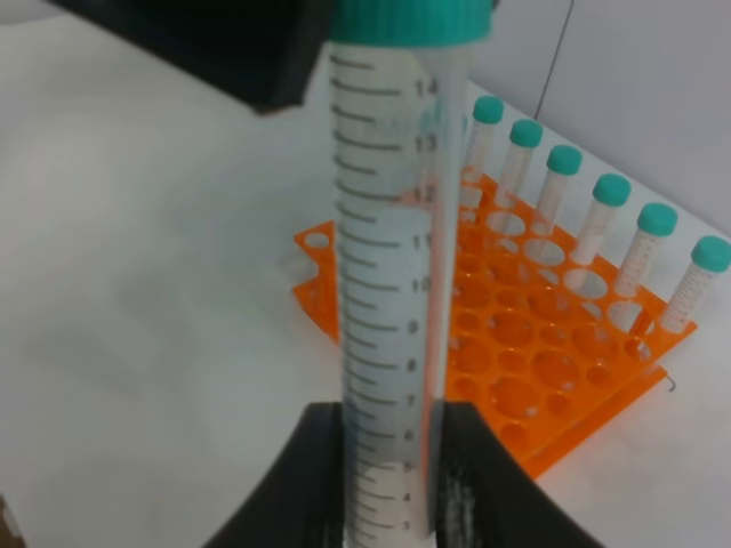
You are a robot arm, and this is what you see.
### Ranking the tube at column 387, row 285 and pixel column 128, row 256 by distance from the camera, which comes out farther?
pixel column 128, row 256

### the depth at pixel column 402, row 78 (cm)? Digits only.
7.7

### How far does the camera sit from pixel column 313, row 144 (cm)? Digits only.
63.1

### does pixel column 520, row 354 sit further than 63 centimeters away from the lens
No

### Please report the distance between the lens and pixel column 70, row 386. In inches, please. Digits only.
16.2

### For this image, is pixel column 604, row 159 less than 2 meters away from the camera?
Yes

